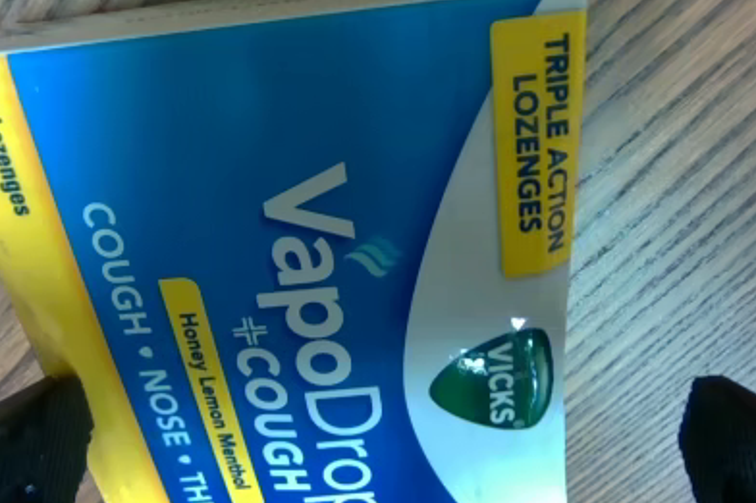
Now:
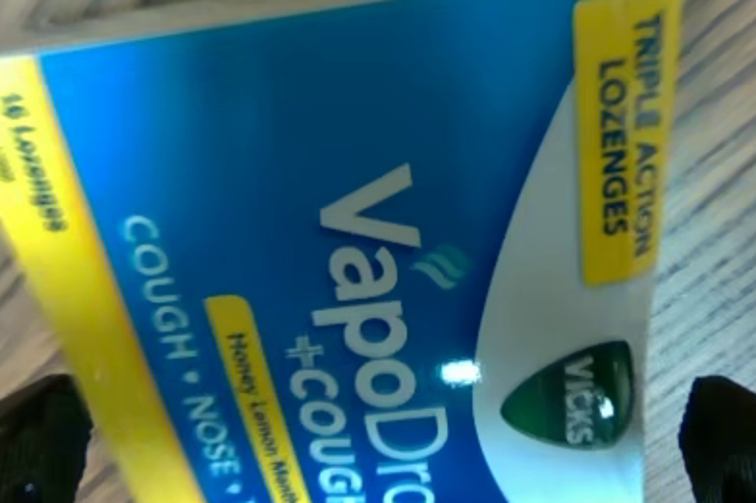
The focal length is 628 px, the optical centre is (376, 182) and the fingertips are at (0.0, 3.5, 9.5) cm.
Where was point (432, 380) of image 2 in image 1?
[367, 361]
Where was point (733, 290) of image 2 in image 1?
[658, 268]
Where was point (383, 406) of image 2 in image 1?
[322, 384]
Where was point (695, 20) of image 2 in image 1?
[602, 19]
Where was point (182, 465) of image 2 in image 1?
[137, 436]
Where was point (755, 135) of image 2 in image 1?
[665, 125]
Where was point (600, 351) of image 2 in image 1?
[519, 338]
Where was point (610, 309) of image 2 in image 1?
[527, 299]
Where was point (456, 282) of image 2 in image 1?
[387, 271]
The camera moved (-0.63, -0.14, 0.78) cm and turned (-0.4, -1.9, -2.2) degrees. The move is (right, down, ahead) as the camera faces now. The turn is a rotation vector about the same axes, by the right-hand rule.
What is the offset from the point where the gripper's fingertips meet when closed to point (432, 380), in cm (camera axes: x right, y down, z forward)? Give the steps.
In image 1: (367, 361)
Lens distortion: small
With the camera's turn undone = (367, 361) rotated by (0.4, 1.9, 2.2) degrees = (381, 356)
Parallax in x = 381 - 432 = -51 px
Pixels from centre = 381 - 376 = 5 px
Depth = (focal length × move right - pixels from centre × move ahead) / parallax = (628 × (-0.63) - 5 × 0.78) / (-51) = (-395.64 - 3.9) / (-51) = -399.54 / (-51) = 7.8 cm
Right of the camera = (x - centre x) × depth / focal length = (432 - 376) × 7.8 / 628 = 0.7 cm
Down from the camera = (y - centre y) × depth / focal length = (380 - 182) × 7.8 / 628 = 2.5 cm
Offset = (right, down, depth) - fingertips = (0.7, 2.5, 7.8) - (0.0, 3.5, 9.5) = (0.7, -1.0, -1.7) cm
Between the fingers? maybe
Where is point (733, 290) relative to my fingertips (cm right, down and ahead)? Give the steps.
In image 1: (658, 268)
Lens distortion: small
With the camera's turn undone = (658, 268) rotated by (0.4, 1.9, 2.2) degrees = (680, 276)
Parallax in x = 680 - 733 = -53 px
Pixels from centre = 680 - 376 = 304 px
Depth = (focal length × move right - pixels from centre × move ahead) / parallax = (628 × (-0.63) - 304 × 0.78) / (-53) = (-395.64 - 237.12) / (-53) = -632.76 / (-53) = 11.9 cm
Right of the camera = (x - centre x) × depth / focal length = (733 - 376) × 11.9 / 628 = 6.8 cm
Down from the camera = (y - centre y) × depth / focal length = (290 - 182) × 11.9 / 628 = 2.0 cm
Offset = (right, down, depth) - fingertips = (6.8, 2.0, 11.9) - (0.0, 3.5, 9.5) = (6.8, -1.5, 2.4) cm
Between the fingers? no
